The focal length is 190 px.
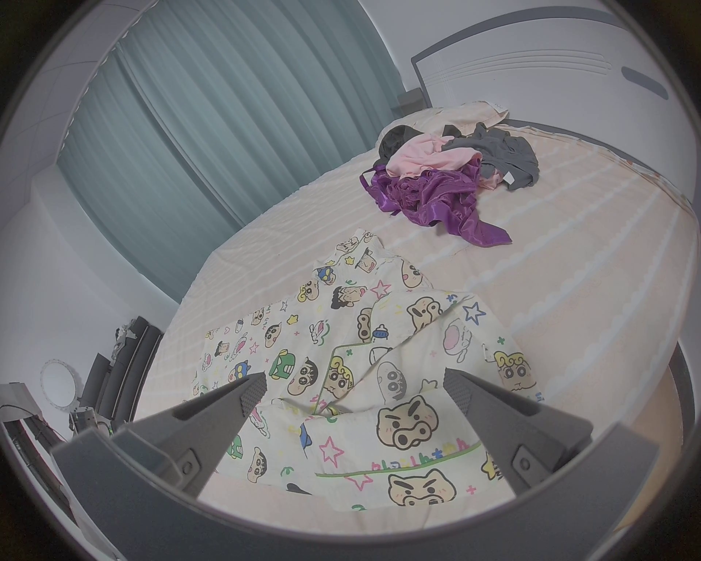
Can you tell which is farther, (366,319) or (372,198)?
(372,198)

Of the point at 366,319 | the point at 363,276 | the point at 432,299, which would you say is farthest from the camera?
the point at 363,276

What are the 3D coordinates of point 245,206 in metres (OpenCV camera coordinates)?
(-0.891, -0.635, 1.423)

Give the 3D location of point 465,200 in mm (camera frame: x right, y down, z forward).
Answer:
(206, -143, 287)

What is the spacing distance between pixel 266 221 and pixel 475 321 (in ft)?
3.500

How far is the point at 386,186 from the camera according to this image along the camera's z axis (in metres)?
0.447

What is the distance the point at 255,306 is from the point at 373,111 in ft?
5.315

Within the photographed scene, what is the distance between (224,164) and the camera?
1165 mm

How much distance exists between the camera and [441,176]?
1.014 ft

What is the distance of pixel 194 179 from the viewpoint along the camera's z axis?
116.4 centimetres

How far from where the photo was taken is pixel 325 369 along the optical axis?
0.228 m

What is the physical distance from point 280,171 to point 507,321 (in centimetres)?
161.7

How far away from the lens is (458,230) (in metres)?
0.275

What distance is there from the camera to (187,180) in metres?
1.149

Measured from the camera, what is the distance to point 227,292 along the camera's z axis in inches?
23.35

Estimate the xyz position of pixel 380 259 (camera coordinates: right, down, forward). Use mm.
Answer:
(49, -34, 295)

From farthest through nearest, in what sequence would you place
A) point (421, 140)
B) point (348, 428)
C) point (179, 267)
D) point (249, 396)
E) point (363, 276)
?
point (179, 267) → point (421, 140) → point (363, 276) → point (348, 428) → point (249, 396)

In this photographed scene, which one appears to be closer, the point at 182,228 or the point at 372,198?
the point at 372,198

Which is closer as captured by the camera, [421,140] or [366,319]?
[366,319]

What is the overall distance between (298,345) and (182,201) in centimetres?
187.3

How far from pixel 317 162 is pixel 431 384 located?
157.2 centimetres

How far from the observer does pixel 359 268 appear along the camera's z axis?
32.6 centimetres

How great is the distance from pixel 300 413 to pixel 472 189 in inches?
17.19
